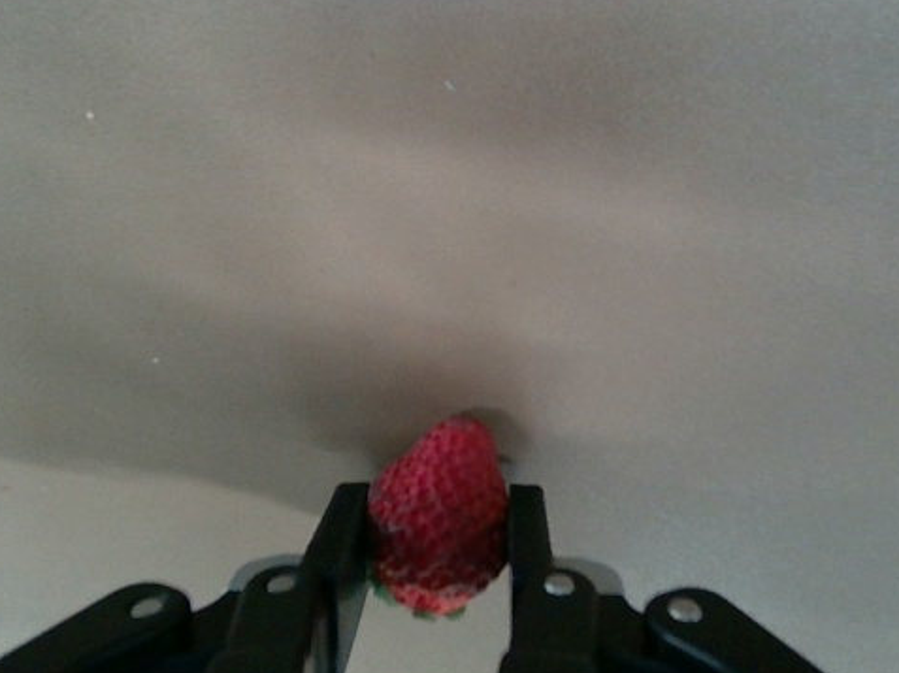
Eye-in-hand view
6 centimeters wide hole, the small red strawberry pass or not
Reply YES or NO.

YES.

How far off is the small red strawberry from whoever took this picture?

Depth: 14.2 centimeters.

